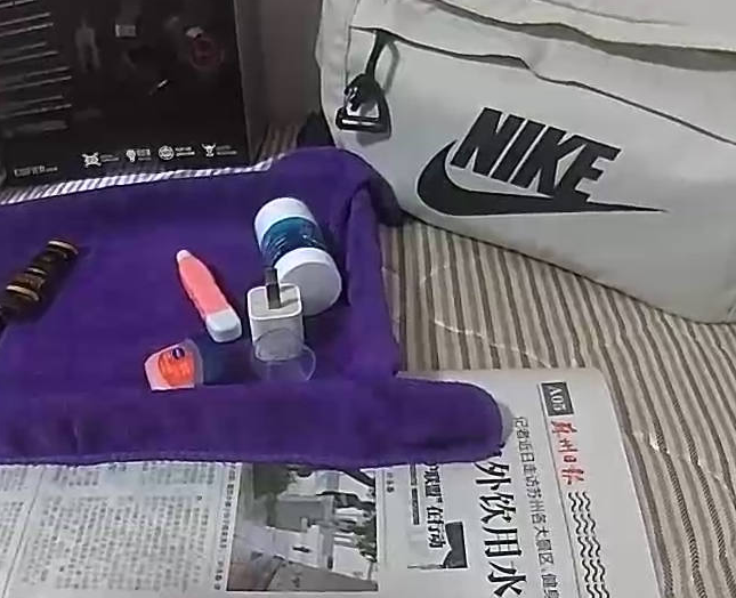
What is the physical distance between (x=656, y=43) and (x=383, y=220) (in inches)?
8.23

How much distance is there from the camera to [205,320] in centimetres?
36.8

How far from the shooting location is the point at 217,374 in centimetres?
32.4

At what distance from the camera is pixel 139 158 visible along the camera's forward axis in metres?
0.542

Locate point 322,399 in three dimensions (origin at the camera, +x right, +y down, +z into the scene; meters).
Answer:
(-0.019, 0.042, 0.291)

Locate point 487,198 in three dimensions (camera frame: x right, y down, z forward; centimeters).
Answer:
(7.2, -6.3, 42.1)

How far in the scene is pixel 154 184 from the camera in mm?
453

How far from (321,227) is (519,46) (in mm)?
167

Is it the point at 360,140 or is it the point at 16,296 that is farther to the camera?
the point at 360,140

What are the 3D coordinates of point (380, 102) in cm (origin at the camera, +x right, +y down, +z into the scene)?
(0.9, -12.4, 42.9)

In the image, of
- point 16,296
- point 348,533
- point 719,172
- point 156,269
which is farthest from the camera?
point 156,269

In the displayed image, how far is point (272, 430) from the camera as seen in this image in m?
0.297

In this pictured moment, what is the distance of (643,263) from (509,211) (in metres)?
0.084

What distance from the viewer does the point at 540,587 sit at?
0.254 m

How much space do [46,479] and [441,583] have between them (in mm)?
190

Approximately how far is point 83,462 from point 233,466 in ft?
0.240

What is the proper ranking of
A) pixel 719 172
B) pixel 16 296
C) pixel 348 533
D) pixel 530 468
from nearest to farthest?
pixel 348 533 < pixel 530 468 < pixel 719 172 < pixel 16 296

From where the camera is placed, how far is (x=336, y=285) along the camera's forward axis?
0.379 meters

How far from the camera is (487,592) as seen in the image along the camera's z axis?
25.3cm

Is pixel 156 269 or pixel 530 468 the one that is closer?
pixel 530 468

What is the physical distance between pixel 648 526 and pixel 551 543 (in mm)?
49

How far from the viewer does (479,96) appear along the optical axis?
40.0 cm

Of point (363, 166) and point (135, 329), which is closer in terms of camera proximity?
point (135, 329)
